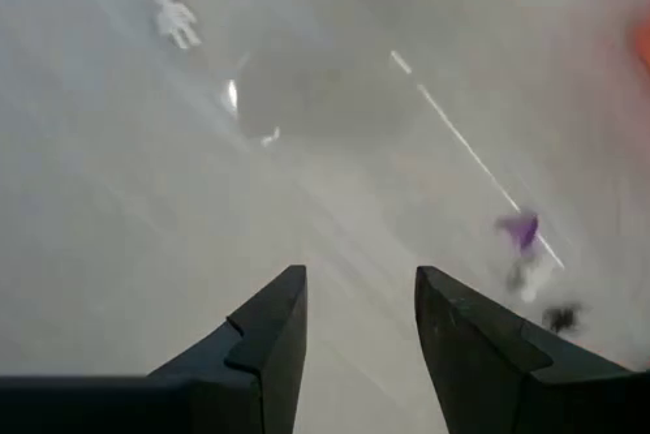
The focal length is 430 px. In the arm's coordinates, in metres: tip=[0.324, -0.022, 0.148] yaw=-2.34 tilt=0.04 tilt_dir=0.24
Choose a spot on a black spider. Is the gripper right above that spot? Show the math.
Black spider: pixel (560, 316)
Going straight down, the gripper lands at: (357, 165)
Error right in the picture ≈ 0.144 m
Error up in the picture ≈ -0.107 m
Picture right, in the arm's axes = (cos(yaw), sin(yaw)) = (cos(-2.34), sin(-2.34)) = (-0.696, -0.718)
Picture up, in the arm's axes = (-sin(yaw), cos(yaw)) = (0.718, -0.696)
Move = error right × picture right + error up × picture up = 0.144 × (-0.696, -0.718) + (-0.107) × (0.718, -0.696) = (-0.177, -0.029) m
New position = tip + move = (0.324, -0.022) + (-0.177, -0.029) = (0.147, -0.051) m
Length of the move = √((-0.177)² + (-0.029)²) = 0.179 m
Lined up (within 0.02 m)? 0.179 ≥ 0.02, so no
